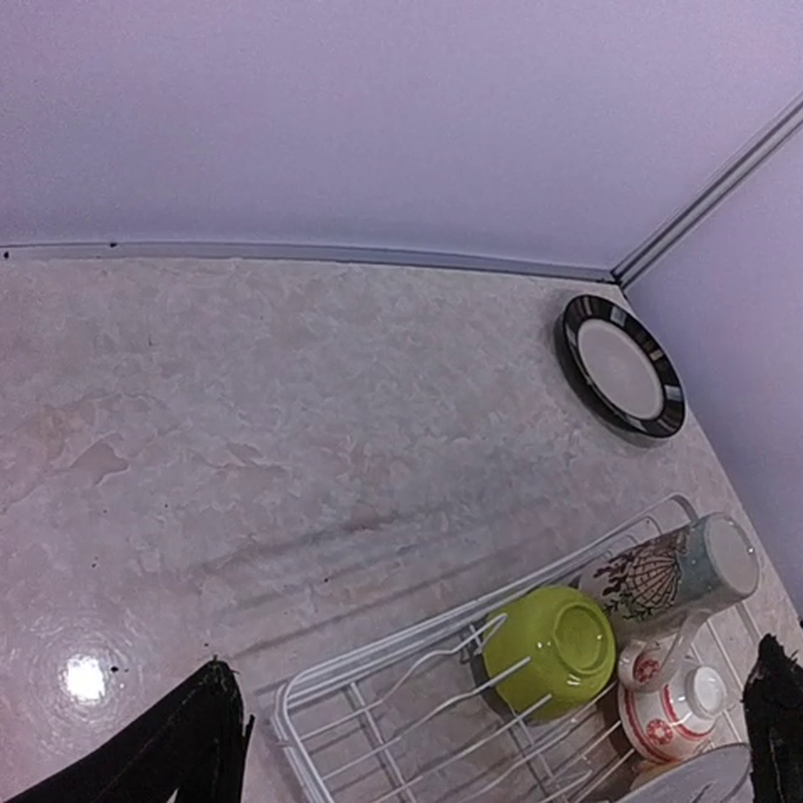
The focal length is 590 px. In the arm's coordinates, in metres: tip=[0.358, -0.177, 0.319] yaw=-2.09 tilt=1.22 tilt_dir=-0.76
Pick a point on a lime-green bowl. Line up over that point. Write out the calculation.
Lime-green bowl: pixel (556, 628)
Where the gripper would land: (214, 756)
Gap right in the picture ≈ 0.211 m
Gap up in the picture ≈ 0.112 m
Picture right, in the arm's axes = (cos(yaw), sin(yaw)) = (cos(-2.09), sin(-2.09)) = (-0.496, -0.868)
Picture up, in the arm's axes = (-sin(yaw), cos(yaw)) = (0.868, -0.496)
Move = gap right * picture right + gap up * picture up = 0.211 * (-0.496, -0.868) + 0.112 * (0.868, -0.496) = (-0.007, -0.239) m
Target = tip + move = (0.358, -0.177) + (-0.007, -0.239) = (0.351, -0.416) m
Length of the move = sqrt((-0.007)^2 + (-0.239)^2) = 0.239 m
Lined up to begin with (within 0.02 m)? 0.239 >= 0.02, so no
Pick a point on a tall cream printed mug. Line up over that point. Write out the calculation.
Tall cream printed mug: pixel (668, 584)
Where the gripper would land: (214, 756)
Gap right in the picture ≈ 0.292 m
Gap up in the picture ≈ 0.144 m
Picture right, in the arm's axes = (cos(yaw), sin(yaw)) = (cos(-2.09), sin(-2.09)) = (-0.496, -0.868)
Picture up, in the arm's axes = (-sin(yaw), cos(yaw)) = (0.868, -0.496)
Move = gap right * picture right + gap up * picture up = 0.292 * (-0.496, -0.868) + 0.144 * (0.868, -0.496) = (-0.020, -0.325) m
Target = tip + move = (0.358, -0.177) + (-0.020, -0.325) = (0.338, -0.502) m
Length of the move = sqrt((-0.020)^2 + (-0.325)^2) = 0.326 m
Lined up to begin with (within 0.02 m)? 0.326 >= 0.02, so no
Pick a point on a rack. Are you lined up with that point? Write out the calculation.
Rack: pixel (400, 720)
Where the gripper would land: (214, 756)
Gap right in the picture ≈ 0.128 m
Gap up in the picture ≈ 0.047 m
Picture right, in the arm's axes = (cos(yaw), sin(yaw)) = (cos(-2.09), sin(-2.09)) = (-0.496, -0.868)
Picture up, in the arm's axes = (-sin(yaw), cos(yaw)) = (0.868, -0.496)
Move = gap right * picture right + gap up * picture up = 0.128 * (-0.496, -0.868) + 0.047 * (0.868, -0.496) = (-0.023, -0.134) m
Target = tip + move = (0.358, -0.177) + (-0.023, -0.134) = (0.335, -0.311) m
Length of the move = sqrt((-0.023)^2 + (-0.134)^2) = 0.136 m
Lined up (within 0.02 m)? 0.136 >= 0.02, so no
